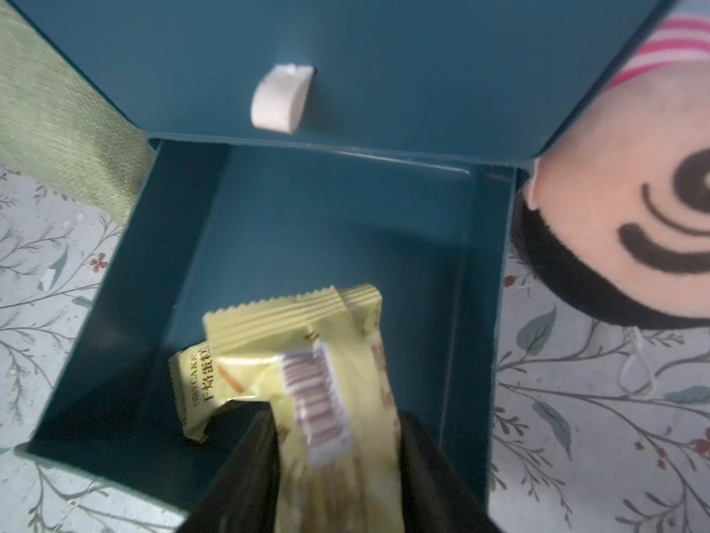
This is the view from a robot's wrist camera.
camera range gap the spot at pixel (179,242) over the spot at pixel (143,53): 3.3 in
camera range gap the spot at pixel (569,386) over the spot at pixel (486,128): 2.5 in
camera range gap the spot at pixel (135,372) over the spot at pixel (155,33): 3.0 in
